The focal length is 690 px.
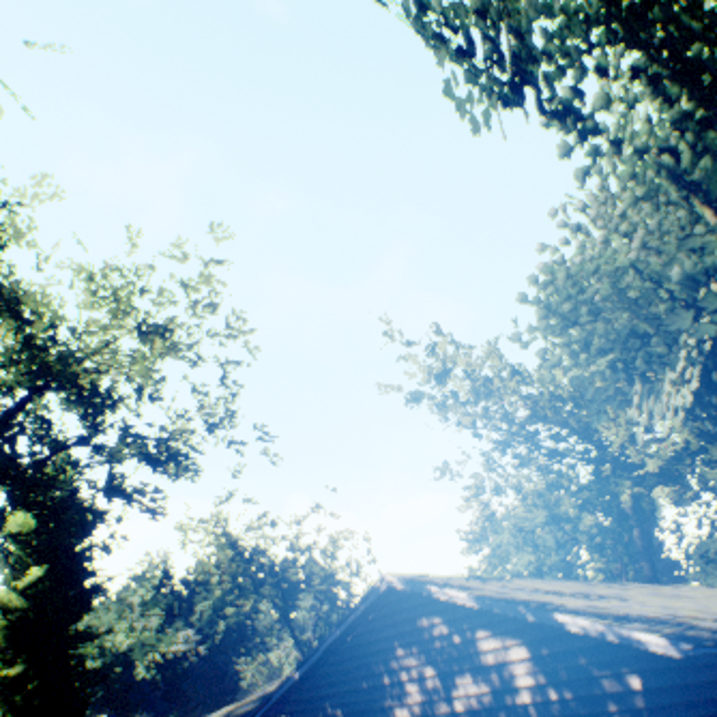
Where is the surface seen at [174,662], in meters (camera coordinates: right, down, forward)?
(-17.04, 29.05, 64.45)

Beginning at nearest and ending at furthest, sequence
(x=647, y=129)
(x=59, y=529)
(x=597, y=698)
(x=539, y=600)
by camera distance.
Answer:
1. (x=597, y=698)
2. (x=539, y=600)
3. (x=647, y=129)
4. (x=59, y=529)

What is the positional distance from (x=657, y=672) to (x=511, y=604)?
236 centimetres

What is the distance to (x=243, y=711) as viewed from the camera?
716 inches

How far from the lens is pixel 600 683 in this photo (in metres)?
9.23

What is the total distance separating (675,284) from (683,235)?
314cm

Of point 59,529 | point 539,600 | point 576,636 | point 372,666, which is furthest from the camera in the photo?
point 59,529

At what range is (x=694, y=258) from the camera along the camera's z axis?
48.7 ft

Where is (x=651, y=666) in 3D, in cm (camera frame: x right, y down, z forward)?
(422, 444, 897)

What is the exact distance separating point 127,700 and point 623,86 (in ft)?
246

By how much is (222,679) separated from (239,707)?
54155 mm

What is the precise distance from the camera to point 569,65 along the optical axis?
9811 mm

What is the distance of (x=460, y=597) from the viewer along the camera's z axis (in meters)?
11.4

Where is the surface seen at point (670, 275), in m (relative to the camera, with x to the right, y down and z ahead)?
(6.56, -1.67, 13.92)

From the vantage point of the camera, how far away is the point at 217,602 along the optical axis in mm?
71876

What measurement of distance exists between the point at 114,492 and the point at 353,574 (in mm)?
41373

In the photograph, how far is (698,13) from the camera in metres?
10.1

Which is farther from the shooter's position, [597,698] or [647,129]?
[647,129]

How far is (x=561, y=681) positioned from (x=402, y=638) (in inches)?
166

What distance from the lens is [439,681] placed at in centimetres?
1212

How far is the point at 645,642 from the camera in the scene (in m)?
8.25

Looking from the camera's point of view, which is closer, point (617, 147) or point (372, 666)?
point (617, 147)

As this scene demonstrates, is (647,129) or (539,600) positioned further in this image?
(647,129)
